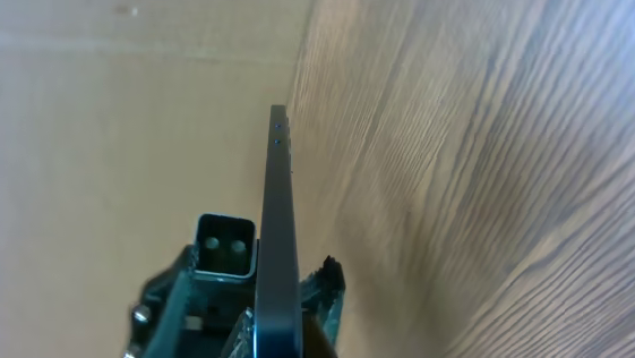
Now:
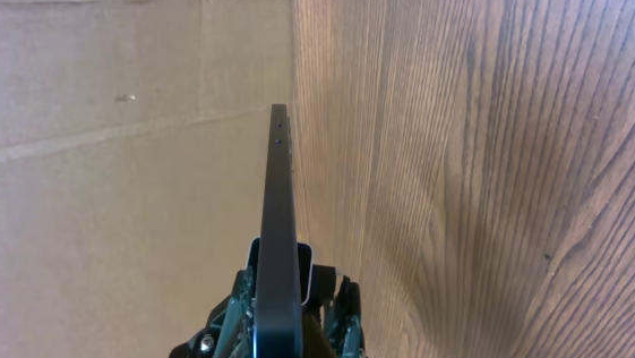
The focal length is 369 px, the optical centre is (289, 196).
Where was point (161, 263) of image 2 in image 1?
[126, 195]
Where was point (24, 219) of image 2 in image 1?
out of view
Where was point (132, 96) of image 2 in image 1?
[135, 11]
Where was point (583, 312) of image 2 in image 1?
[526, 322]
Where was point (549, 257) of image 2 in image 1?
[510, 269]
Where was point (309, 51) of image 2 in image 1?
[329, 13]
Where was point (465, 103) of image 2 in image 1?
[474, 105]
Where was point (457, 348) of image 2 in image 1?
[400, 334]
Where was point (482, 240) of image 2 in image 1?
[453, 240]
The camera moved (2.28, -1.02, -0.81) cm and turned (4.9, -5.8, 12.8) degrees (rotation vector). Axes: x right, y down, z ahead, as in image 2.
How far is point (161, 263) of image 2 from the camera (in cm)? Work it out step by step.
Same point in image 1: (126, 195)
Lens distortion: small
With the camera's turn undone = (126, 195) rotated by (-4.9, 5.8, -12.8) degrees = (175, 257)
Shift in x = 175 - 161 = 14 px
Pixels from centre = 175 - 289 = -114 px
Depth = (focal length * move right - pixels from centre * move ahead) / shift = (369 * 2.28 - (-114) * (-0.81)) / 14 = (841.32 - 92.34) / 14 = 748.98 / 14 = 53.5 cm
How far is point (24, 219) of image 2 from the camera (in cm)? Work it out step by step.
Same point in image 1: out of view, so can't triangulate
Depth: about 41.1 cm
